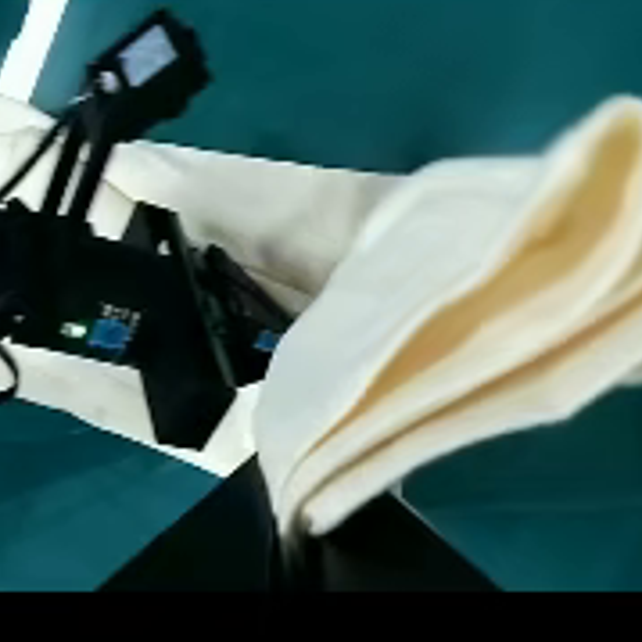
1. Does the camera see the point at (618, 471) from a shorter distance than the point at (138, 536)?
yes
2. Does the camera see the point at (73, 468) from a shorter distance than the point at (450, 489)?
no
3. Does the camera see the point at (234, 34) from a shorter distance than the point at (460, 521)?
no
4. what depth is the point at (55, 52) at
Measure in m.
0.510 m
